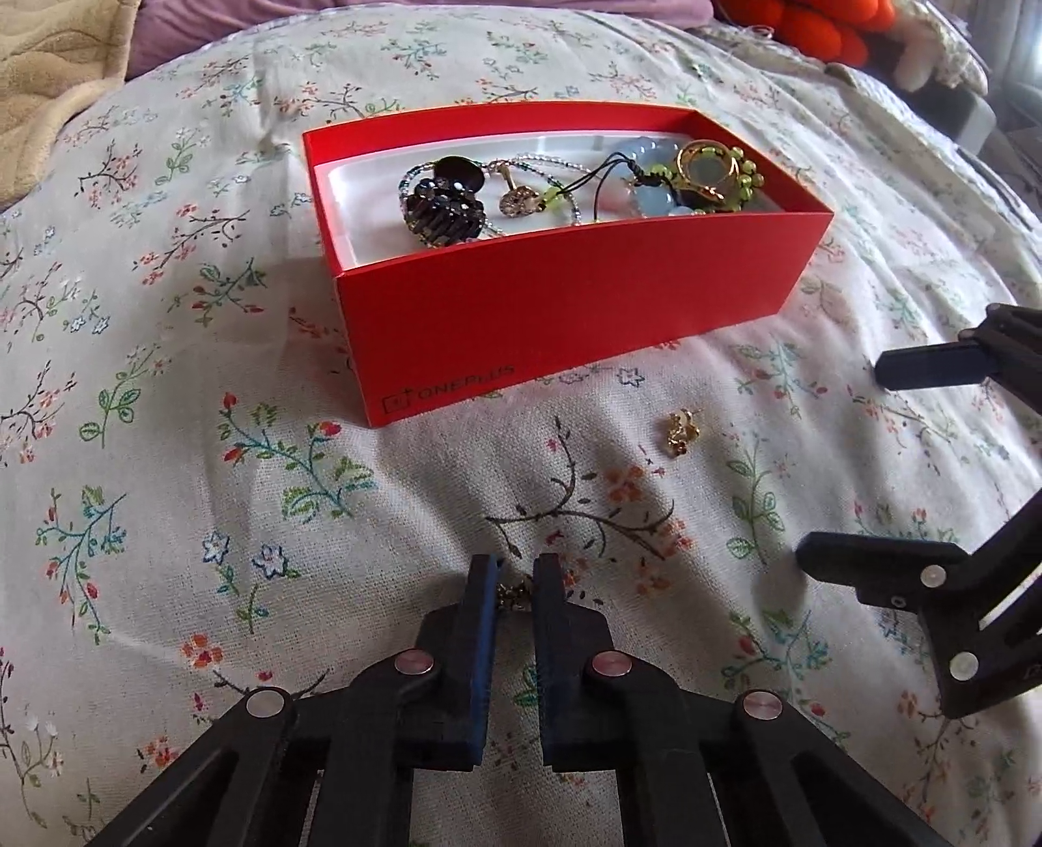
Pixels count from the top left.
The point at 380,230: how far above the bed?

About 0.032 m.

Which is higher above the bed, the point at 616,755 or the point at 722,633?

The point at 616,755.

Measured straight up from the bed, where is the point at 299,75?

About 0.025 m.

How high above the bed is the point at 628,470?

About 0.000 m.

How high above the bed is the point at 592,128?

About 0.039 m.

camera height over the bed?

About 0.117 m.

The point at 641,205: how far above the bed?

About 0.034 m.

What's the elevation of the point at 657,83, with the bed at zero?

About 0.019 m.

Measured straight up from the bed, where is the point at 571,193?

About 0.032 m.

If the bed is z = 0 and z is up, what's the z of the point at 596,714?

About 0.037 m.

